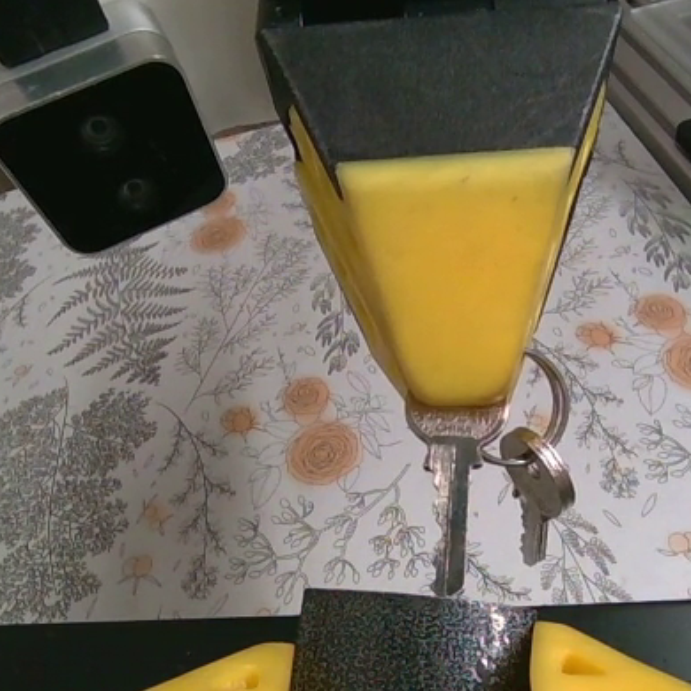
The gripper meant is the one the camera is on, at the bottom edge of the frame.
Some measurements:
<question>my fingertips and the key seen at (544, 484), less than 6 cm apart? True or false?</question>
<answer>true</answer>
